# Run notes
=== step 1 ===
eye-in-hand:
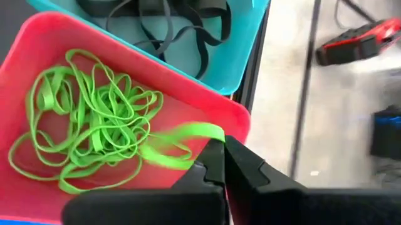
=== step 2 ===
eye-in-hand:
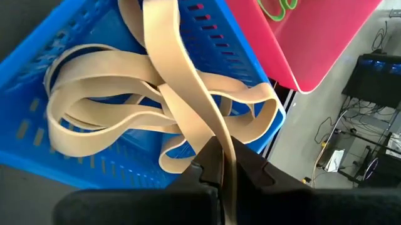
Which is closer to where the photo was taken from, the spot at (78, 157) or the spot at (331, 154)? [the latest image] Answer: the spot at (78, 157)
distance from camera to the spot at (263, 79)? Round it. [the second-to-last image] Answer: about 135 cm
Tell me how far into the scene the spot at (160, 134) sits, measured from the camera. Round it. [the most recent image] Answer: about 17 cm
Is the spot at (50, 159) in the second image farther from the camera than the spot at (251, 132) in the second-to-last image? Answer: no
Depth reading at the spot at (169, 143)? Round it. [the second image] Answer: about 17 cm
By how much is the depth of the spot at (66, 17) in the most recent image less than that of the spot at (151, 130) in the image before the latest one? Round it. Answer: 14 cm
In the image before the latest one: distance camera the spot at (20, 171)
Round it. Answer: about 16 cm
